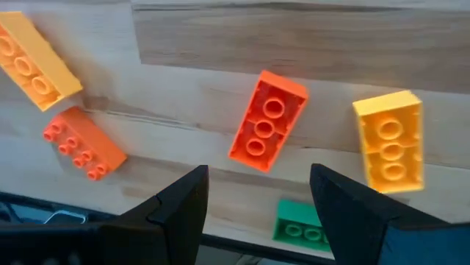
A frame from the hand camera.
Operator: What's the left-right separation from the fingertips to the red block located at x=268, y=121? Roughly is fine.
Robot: right: 8 mm
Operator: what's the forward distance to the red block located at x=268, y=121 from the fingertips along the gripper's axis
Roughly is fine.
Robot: around 45 mm
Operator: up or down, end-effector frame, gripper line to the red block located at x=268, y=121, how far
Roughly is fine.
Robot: up: 11 mm
